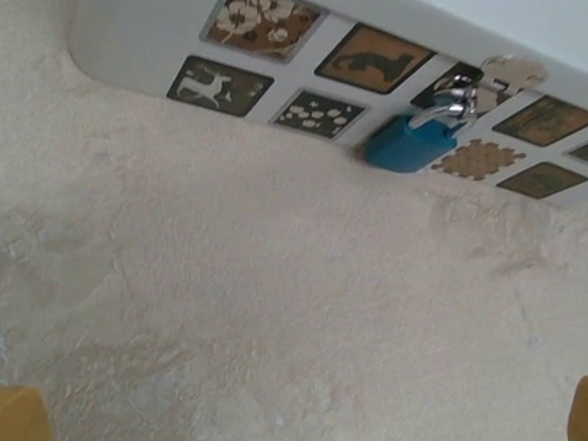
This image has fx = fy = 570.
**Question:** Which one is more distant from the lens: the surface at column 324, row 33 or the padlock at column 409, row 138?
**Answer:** The padlock at column 409, row 138 is further away.

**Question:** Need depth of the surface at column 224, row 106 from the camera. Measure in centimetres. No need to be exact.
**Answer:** It's about 19 centimetres away.

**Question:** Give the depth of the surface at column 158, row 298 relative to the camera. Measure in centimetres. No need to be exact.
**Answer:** Maybe 17 centimetres.

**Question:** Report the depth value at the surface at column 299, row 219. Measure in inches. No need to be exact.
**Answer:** I'd estimate 8 inches.

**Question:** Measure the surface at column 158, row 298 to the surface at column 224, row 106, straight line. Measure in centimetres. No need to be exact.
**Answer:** They're about 7 centimetres apart.

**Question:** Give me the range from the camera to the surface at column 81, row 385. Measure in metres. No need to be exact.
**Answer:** I'd estimate 0.15 metres.

